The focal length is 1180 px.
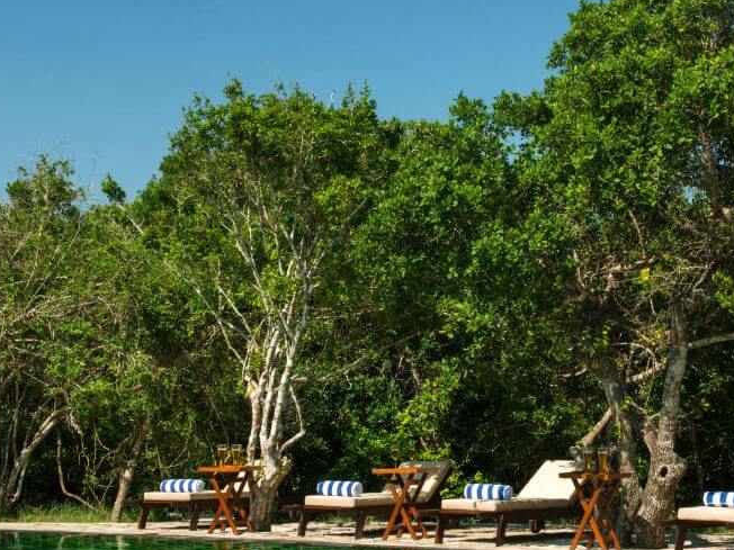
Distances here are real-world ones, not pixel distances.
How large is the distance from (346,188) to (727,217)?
565 cm

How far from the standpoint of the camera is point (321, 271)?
60.2ft

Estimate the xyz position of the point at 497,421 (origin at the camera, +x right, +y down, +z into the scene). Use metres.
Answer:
(2.09, 2.36, 18.91)

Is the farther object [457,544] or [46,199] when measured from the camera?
[46,199]

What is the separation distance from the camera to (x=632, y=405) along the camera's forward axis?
15.8 m

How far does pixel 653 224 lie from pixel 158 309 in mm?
8309

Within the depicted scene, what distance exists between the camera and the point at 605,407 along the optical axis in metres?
17.7

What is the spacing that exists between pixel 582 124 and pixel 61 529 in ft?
32.1

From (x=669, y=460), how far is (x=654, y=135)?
13.8ft

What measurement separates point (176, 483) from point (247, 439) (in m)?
3.15

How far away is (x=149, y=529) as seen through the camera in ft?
59.4

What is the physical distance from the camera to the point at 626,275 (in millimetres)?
14980

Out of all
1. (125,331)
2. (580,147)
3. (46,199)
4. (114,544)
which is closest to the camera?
(580,147)

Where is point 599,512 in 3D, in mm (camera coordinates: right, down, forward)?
(2926, 3000, 14643)

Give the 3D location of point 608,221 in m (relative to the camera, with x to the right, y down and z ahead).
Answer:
(2.95, -0.67, 14.29)

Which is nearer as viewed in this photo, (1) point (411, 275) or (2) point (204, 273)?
(1) point (411, 275)

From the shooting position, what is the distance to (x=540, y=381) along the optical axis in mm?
18371

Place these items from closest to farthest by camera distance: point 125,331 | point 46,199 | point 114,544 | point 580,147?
point 580,147 < point 114,544 < point 125,331 < point 46,199

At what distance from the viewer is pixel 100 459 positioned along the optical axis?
21.3 metres

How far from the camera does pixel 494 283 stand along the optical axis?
14086 millimetres

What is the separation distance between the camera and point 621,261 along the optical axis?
48.6ft

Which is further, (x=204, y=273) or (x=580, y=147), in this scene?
(x=204, y=273)

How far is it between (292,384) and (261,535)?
2.63 metres
